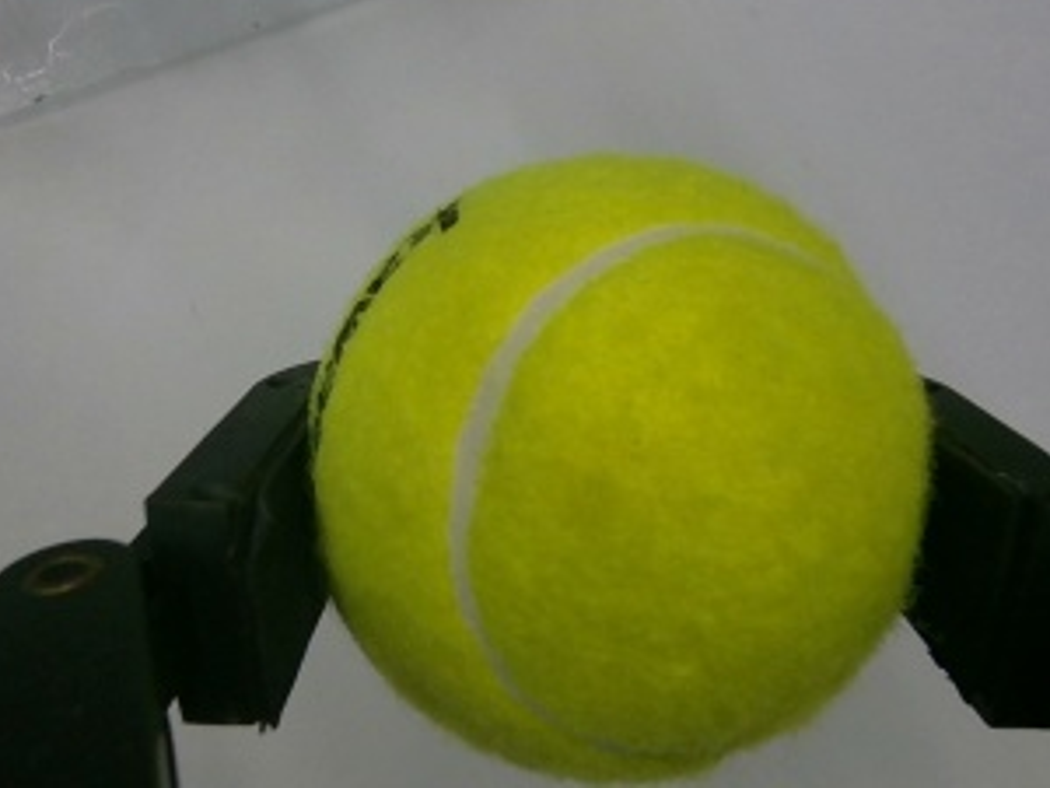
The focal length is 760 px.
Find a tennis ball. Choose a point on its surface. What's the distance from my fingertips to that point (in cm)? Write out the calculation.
Where the fingertips would meet: pixel (590, 411), depth ≈ 11.2 cm
Tennis ball: pixel (621, 411), depth ≈ 6.0 cm
Ahead = object depth − fingertip depth = 6.0 − 11.2 = -5.2 cm
Right of the fingertips ≈ -0.2 cm
Down from the fingertips ≈ -0.3 cm
Straight-line distance = √(ahead² + right² + down²) = √((-5.2)² + (-0.2)² + (-0.3)²) = 5.2 cm
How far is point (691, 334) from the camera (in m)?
0.062
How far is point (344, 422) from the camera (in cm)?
7.0
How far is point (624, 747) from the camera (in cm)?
6.5
